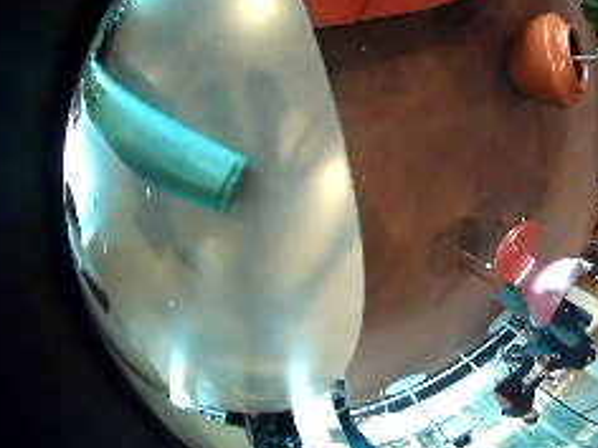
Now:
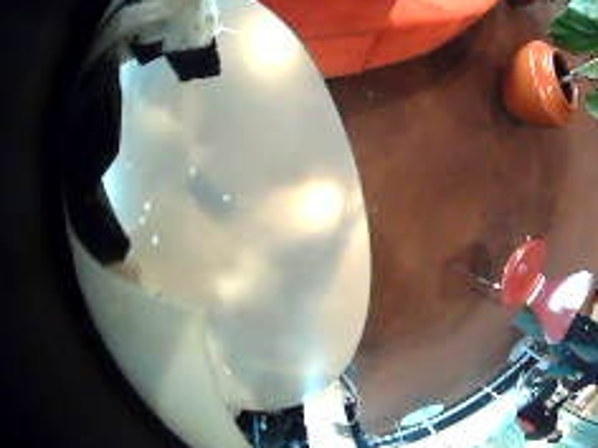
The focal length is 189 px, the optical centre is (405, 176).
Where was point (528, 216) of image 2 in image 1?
[521, 195]
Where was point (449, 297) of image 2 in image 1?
[436, 270]
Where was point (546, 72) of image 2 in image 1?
[560, 47]
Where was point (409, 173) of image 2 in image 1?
[403, 139]
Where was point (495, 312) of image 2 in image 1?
[479, 287]
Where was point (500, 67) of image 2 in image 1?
[509, 35]
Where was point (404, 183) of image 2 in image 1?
[397, 150]
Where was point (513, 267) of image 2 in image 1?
[505, 247]
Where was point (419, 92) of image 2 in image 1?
[421, 50]
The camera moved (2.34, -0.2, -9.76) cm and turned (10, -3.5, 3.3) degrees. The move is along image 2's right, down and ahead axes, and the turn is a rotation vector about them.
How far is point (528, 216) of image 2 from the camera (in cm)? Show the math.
Match in image 1: (521, 195)
Lens distortion: too large to triangulate
Depth ≈ 160.2 cm
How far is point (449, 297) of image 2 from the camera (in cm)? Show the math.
Match in image 1: (436, 270)
Lens distortion: too large to triangulate
Depth ≈ 128.6 cm
